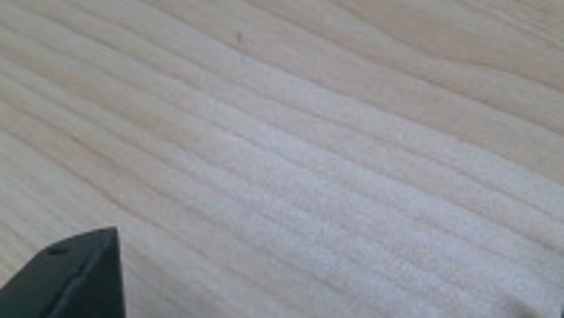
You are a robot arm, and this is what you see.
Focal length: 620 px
- Please tell me whether the point at [27, 55] or the point at [181, 253] is farther from the camera.
- the point at [27, 55]
- So how far away from us is the point at [470, 113] in this picture? Roughly is fine.
- 13 cm
- Camera-wise, the point at [422, 207] or the point at [193, 18], which is closer?
- the point at [422, 207]
